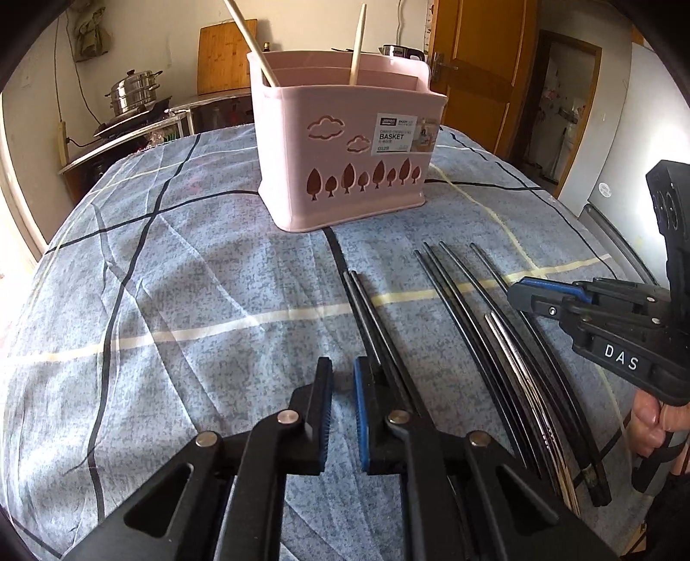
Prompt: Of the point at [445, 242] and the point at [391, 346], which lies nearer to the camera? Answer in JSON.
Response: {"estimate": "point at [391, 346]"}

Prompt: Which is closest to the camera between the point at [486, 184] and the point at [206, 365]? Answer in JSON.
Response: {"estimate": "point at [206, 365]"}

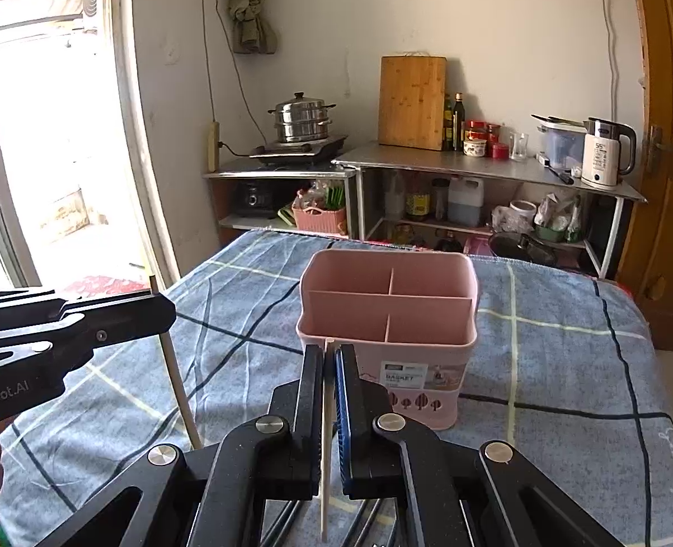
Prompt: Of the point at [395, 462] and the point at [435, 222], which lies nearer to the camera? Answer in JSON.
Response: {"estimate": "point at [395, 462]"}

Prompt: Which is closest to the camera between the point at [250, 61] and the point at [74, 380]? Answer in JSON.
Response: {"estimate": "point at [74, 380]"}

